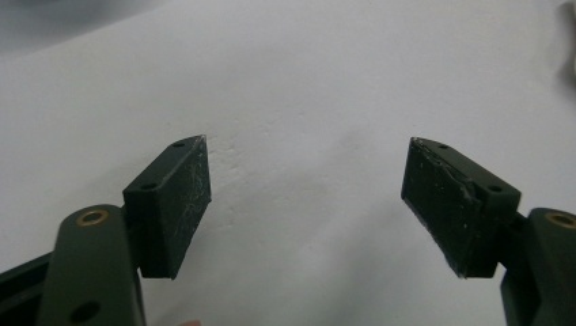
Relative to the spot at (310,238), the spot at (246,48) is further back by 3.4 cm.
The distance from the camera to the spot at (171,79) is 14.1 cm.
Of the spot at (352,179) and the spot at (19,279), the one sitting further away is the spot at (352,179).
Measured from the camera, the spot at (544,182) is 14.1 cm away.
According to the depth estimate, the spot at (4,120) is 12.5 cm from the camera.
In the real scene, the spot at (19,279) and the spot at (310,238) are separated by 8.7 cm, point to point.
